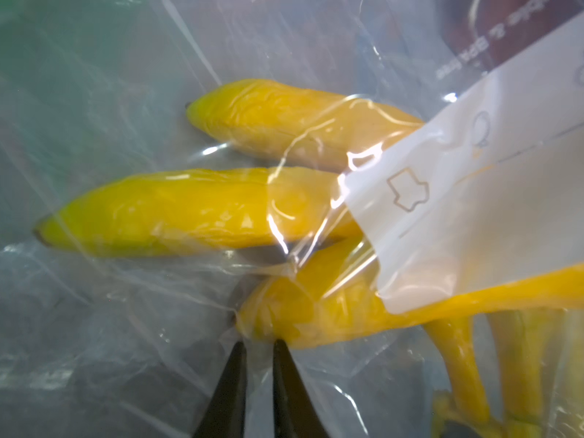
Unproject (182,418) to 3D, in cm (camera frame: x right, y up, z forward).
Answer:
(-4.4, -7.4, 9.3)

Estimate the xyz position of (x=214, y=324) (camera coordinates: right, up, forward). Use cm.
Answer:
(-3.5, -4.3, 10.5)

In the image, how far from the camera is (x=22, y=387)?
0.071 meters

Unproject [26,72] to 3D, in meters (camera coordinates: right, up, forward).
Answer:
(-0.103, 0.053, 0.081)

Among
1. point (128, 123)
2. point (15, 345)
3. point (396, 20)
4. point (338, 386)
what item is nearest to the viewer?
point (15, 345)

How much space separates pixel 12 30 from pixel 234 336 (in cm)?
14.7

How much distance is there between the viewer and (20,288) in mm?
73

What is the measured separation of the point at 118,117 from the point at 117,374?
0.096m

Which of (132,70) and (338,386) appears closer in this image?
(132,70)

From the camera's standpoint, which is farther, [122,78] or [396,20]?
[396,20]

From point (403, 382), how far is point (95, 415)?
0.509ft

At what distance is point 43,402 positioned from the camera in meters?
0.073

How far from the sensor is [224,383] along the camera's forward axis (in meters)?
0.071

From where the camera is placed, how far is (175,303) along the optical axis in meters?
0.098

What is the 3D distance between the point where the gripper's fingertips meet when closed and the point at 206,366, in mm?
27

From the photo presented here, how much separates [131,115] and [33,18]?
0.049 m

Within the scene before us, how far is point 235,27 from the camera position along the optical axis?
0.132m

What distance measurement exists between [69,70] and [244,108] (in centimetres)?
7.3

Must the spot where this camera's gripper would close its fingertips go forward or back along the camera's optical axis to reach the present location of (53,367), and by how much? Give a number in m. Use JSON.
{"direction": "back", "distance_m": 0.020}

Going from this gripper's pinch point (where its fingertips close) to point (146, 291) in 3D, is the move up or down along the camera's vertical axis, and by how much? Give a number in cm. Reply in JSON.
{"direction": "up", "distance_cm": 2.2}

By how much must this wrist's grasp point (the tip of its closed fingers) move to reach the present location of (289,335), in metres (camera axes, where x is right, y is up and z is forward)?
(0.011, 0.005, 0.004)

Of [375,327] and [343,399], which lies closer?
[375,327]

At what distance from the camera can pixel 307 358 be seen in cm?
12.5

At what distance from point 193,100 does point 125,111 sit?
3.1 centimetres

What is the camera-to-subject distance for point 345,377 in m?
0.135

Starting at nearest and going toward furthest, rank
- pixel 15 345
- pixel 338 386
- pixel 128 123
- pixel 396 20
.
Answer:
pixel 15 345
pixel 128 123
pixel 338 386
pixel 396 20

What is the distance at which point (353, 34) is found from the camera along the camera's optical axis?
0.182 metres
